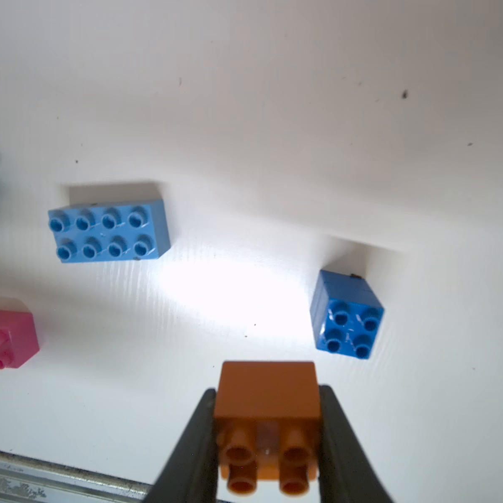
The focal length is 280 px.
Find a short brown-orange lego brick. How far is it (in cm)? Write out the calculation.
Pixel: (266, 402)
Edge pixels: (215, 428), (320, 428)
Apparent size = 320 − 215 = 105 px
Physical size ≈ 2.8 cm
Distance = focal length × physical size / apparent size = 280 × 2.8 / 105 = 7.5 cm
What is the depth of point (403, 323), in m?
0.198
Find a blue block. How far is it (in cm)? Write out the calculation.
Pixel: (345, 306)
Edge pixels: (336, 353), (354, 276)
Apparent size = √((354 − 336)² + (353 − 276)²) = 79 px
Physical size ≈ 4.6 cm
Distance = focal length × physical size / apparent size = 280 × 4.6 / 79 = 16.3 cm
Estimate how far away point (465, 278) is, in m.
0.188
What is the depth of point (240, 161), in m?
0.174
